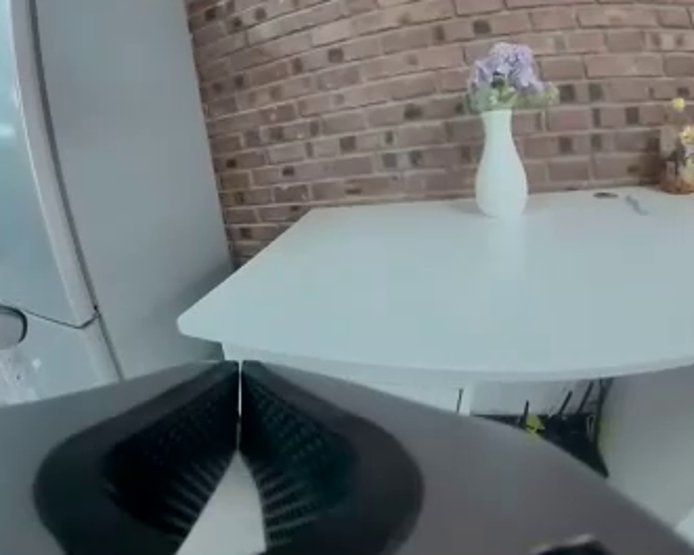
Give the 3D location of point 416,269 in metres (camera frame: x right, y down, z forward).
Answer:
(0.098, -0.011, 0.472)

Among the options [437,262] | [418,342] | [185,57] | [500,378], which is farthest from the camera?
[185,57]

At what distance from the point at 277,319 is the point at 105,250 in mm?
384

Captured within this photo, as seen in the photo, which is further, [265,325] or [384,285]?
[384,285]

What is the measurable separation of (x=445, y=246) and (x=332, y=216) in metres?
0.327

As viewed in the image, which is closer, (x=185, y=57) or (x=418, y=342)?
(x=418, y=342)

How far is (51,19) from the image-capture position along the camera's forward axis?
26.7cm

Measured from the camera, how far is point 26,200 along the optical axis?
1.120 ft

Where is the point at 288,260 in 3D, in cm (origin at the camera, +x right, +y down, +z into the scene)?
(-9.8, -2.7, 54.1)

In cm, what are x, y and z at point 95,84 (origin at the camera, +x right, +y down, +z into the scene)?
(-45.4, -35.4, 39.5)

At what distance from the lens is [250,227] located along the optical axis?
3.120 feet

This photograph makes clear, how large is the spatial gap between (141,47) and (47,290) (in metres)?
0.581

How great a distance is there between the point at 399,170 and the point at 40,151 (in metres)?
0.777

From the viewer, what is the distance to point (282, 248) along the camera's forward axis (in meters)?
0.607

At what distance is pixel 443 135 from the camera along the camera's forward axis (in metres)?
0.738

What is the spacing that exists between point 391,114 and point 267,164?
14.51 inches

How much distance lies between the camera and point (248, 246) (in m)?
0.983

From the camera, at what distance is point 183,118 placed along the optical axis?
2.206 ft

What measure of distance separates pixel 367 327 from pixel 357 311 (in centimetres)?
3.5

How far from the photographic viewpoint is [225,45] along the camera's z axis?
2.321 feet

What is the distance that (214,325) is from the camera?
0.360m

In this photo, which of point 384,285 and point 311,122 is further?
point 311,122

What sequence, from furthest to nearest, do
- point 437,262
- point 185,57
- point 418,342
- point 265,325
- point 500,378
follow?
1. point 185,57
2. point 437,262
3. point 265,325
4. point 418,342
5. point 500,378
